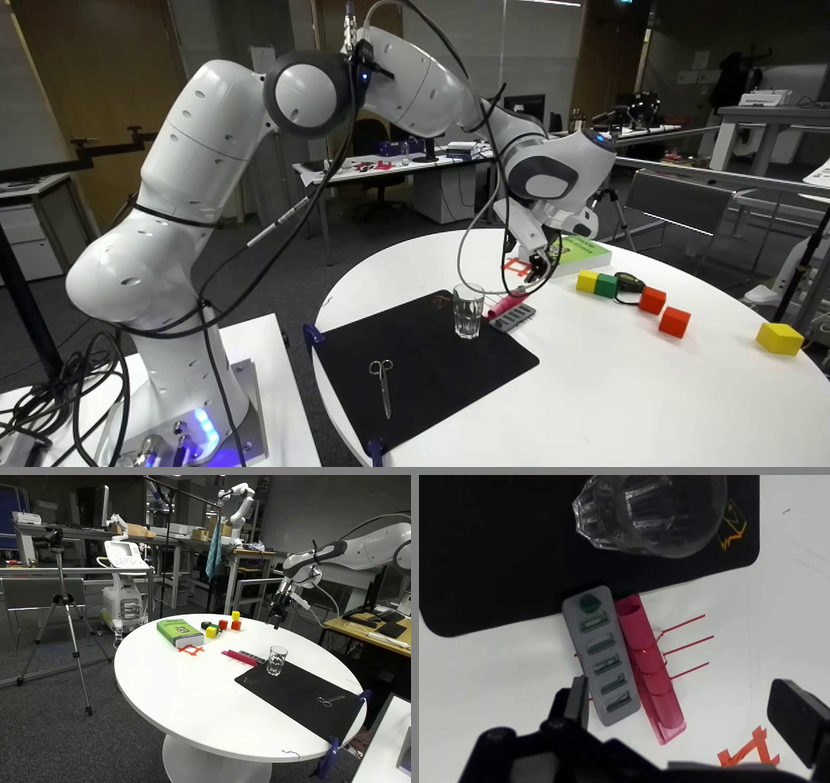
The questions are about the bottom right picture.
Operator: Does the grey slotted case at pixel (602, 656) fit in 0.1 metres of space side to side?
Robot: yes
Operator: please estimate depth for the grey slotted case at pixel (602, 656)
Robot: About 13.3 inches.
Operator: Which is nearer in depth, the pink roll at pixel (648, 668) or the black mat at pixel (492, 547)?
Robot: The black mat is closer to the camera.
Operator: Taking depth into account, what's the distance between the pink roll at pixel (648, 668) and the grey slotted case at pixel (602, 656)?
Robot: Around 2.1 inches, point to point.
